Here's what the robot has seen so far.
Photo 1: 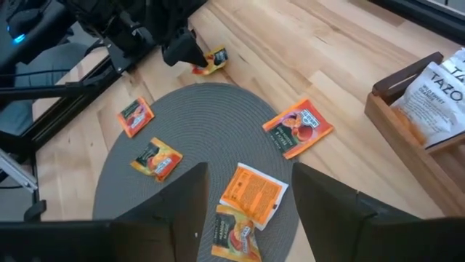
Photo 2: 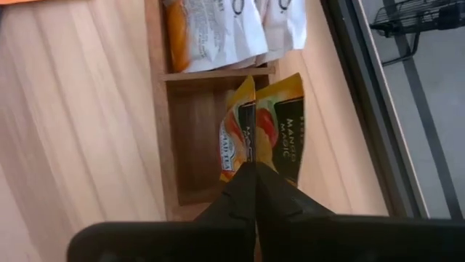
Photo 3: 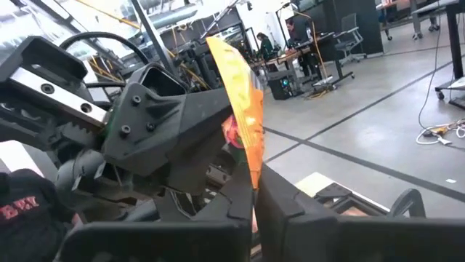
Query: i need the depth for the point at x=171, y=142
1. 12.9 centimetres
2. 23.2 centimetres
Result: 1. 12.9 centimetres
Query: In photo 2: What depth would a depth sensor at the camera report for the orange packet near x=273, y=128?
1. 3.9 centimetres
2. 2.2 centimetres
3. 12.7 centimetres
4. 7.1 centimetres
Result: 3. 12.7 centimetres
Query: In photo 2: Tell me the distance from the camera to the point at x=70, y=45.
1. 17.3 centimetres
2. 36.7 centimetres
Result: 1. 17.3 centimetres
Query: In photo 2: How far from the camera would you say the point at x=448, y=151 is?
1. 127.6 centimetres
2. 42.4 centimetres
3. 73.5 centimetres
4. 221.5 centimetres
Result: 1. 127.6 centimetres
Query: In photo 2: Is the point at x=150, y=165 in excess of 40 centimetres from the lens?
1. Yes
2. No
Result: 2. No
